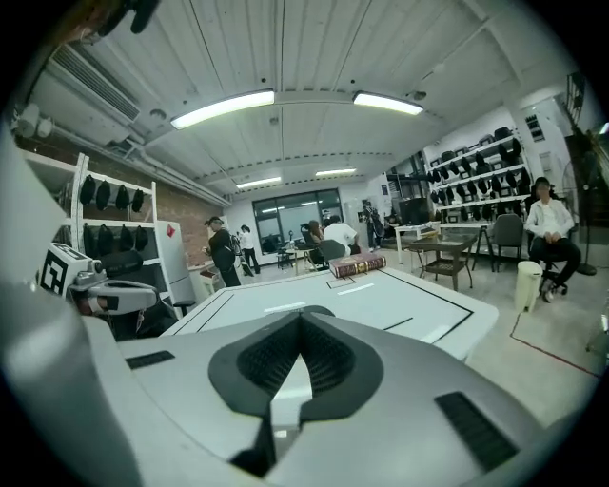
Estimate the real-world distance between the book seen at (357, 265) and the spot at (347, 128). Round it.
3.1 meters.
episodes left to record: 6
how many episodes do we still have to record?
there are 6 episodes left to record.
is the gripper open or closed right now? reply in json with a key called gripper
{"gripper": "open"}
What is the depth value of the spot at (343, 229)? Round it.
2.3 meters.
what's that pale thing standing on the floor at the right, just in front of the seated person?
it looks like a cream-coloured bin.
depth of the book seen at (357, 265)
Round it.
0.6 meters.
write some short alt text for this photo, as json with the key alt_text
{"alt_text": "fisheye view from a gripper over a white table in a busy workshop, with people and storage shelves in the background"}
